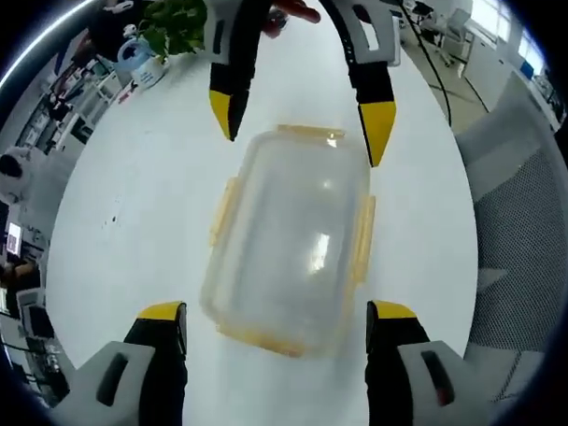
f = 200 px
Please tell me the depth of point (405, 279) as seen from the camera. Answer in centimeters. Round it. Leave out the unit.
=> 17
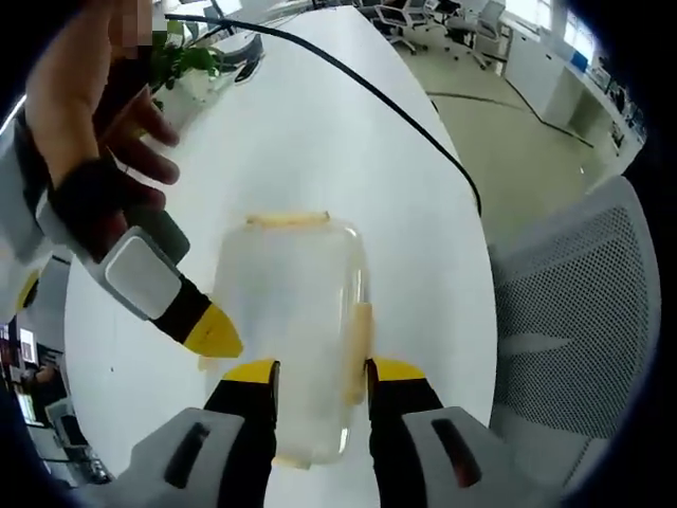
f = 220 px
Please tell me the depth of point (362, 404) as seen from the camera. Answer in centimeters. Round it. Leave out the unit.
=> 17
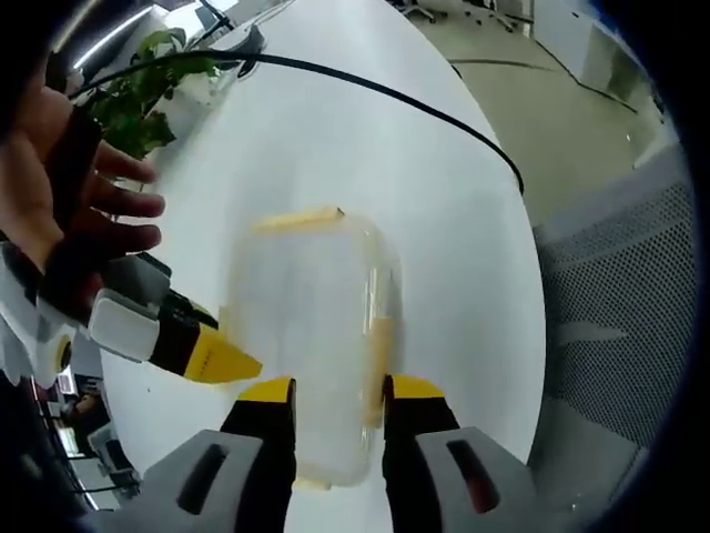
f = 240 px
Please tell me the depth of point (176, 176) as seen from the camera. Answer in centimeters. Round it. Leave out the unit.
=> 36
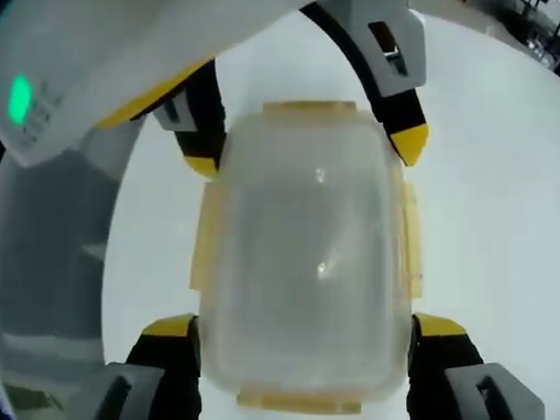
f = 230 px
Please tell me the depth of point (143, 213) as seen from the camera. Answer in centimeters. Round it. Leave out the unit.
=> 22
